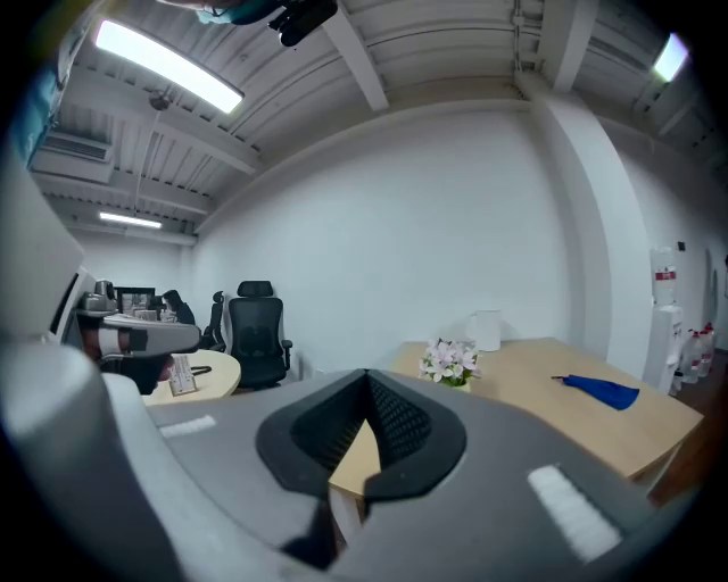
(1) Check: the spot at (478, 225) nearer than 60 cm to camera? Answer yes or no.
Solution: No.
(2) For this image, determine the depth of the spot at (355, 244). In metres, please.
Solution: 1.27
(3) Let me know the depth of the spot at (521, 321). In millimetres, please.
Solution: 829
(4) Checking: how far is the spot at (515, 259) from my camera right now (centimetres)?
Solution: 85
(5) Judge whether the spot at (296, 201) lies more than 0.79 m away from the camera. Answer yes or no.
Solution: Yes.
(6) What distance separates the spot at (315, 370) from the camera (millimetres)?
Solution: 1413
